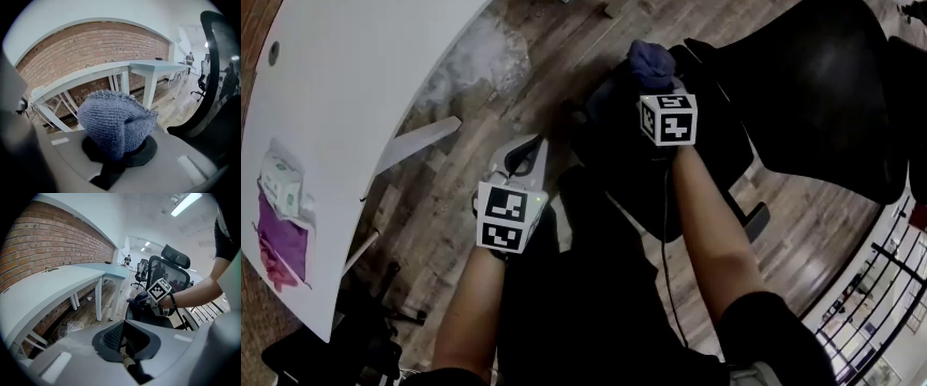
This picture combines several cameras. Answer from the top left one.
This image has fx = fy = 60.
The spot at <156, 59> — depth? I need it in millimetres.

The spot at <156, 59> sits about 1021 millimetres away.

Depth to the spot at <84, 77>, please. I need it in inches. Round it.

The spot at <84, 77> sits about 12 inches away.

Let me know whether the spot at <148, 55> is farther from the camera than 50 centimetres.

yes

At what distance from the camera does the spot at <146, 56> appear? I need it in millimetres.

Its depth is about 1060 millimetres.

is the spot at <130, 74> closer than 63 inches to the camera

yes

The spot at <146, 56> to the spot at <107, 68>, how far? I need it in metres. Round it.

It comes to 1.22 metres.

